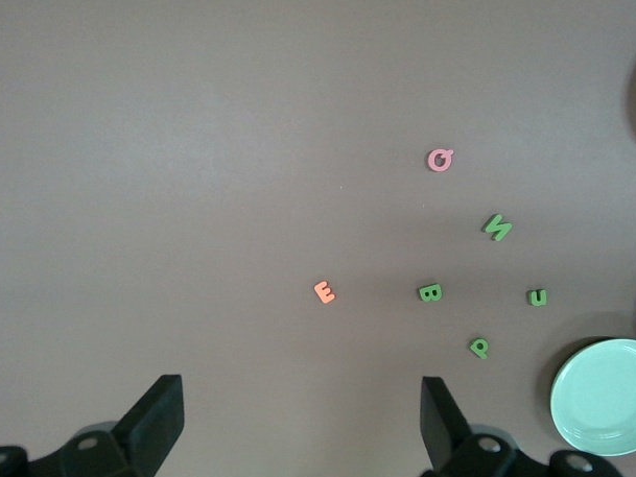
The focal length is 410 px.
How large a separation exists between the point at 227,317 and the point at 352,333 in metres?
0.200

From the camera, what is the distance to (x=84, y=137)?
1.988 feet

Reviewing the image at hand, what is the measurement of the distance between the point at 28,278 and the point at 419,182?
625mm

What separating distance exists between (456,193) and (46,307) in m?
0.666

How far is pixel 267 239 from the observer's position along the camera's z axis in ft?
2.036

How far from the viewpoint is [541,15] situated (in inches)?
22.16

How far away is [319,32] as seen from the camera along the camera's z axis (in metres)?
0.575

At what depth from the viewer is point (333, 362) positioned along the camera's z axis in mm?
646

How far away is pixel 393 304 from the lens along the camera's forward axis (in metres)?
0.629

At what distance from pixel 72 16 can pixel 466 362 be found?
781 mm

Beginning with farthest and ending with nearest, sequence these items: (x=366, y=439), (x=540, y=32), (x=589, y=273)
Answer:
(x=366, y=439)
(x=589, y=273)
(x=540, y=32)

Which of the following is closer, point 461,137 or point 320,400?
point 461,137

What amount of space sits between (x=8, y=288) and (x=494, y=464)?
765 millimetres

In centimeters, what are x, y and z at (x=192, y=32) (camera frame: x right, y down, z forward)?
(-17.8, -29.2, 58.0)

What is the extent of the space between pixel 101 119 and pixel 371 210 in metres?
0.419

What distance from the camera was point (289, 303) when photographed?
634 millimetres

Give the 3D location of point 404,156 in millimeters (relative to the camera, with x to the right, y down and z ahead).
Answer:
(128, -121, 596)

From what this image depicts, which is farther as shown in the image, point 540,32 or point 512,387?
point 512,387

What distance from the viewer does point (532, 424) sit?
0.651 meters

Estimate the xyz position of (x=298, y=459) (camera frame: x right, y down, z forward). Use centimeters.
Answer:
(-3.4, 37.4, 67.3)

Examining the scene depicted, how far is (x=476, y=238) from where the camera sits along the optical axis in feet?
2.002

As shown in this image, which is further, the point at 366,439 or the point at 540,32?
the point at 366,439

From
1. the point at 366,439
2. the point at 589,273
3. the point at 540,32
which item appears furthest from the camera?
the point at 366,439
